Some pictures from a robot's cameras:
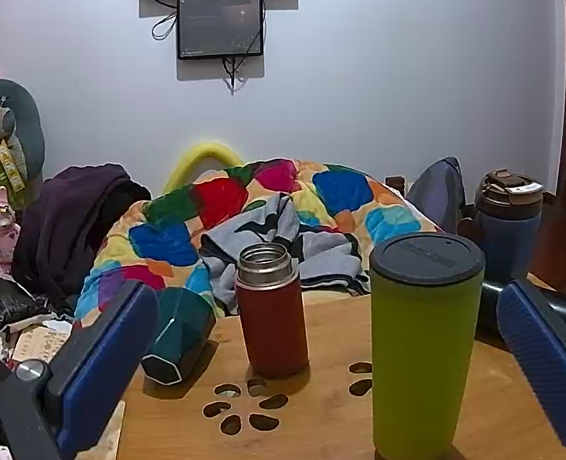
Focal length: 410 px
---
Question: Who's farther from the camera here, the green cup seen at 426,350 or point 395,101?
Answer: Point 395,101.

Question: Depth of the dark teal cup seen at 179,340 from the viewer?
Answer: 384 millimeters.

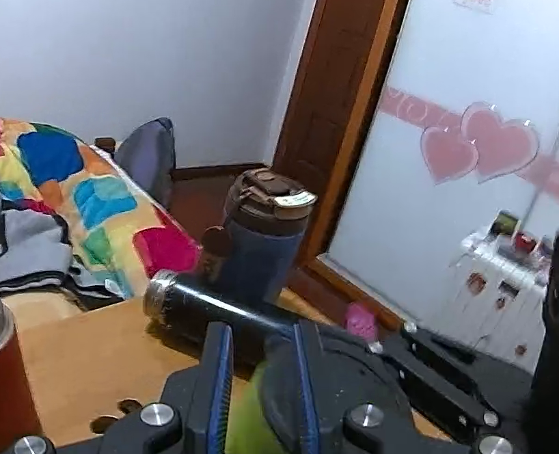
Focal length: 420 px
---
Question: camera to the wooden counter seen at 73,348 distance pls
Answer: 354 millimeters.

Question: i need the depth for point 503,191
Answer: 1293 millimeters.

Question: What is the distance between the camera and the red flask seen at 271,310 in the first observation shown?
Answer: 360 millimeters.

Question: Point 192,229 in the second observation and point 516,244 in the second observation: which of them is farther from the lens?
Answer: Point 192,229 in the second observation.

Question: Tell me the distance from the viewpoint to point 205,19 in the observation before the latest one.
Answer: 1683 millimeters.

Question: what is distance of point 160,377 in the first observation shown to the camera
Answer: 378 millimeters.

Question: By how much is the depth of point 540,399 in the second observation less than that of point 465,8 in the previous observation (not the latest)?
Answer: 1743 millimeters.

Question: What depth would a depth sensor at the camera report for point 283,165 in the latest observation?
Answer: 2829 millimeters.

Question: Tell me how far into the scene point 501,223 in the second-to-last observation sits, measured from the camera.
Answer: 408 millimeters.

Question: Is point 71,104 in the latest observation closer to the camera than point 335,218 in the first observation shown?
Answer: No.

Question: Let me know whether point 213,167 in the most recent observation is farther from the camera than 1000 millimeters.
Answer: Yes.

